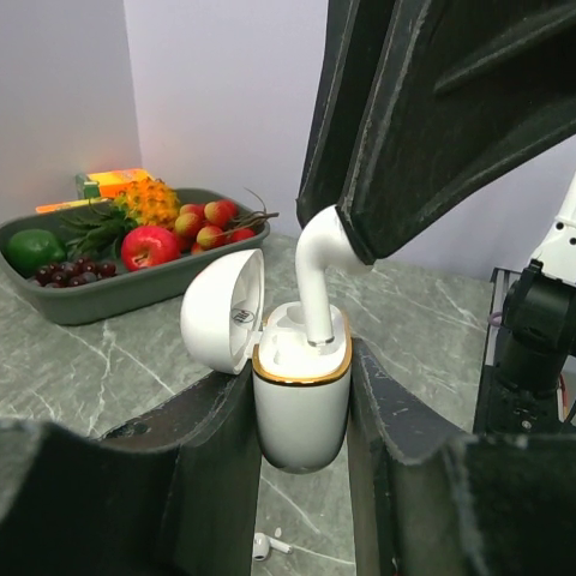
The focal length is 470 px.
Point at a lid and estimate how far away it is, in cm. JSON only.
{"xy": [222, 309], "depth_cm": 9.9}
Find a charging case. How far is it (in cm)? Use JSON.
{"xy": [301, 381], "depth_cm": 9.8}
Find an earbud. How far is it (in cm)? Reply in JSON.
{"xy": [264, 543], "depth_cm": 35.5}
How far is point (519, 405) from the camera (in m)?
0.50
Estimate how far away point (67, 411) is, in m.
0.46
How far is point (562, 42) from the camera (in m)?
0.11
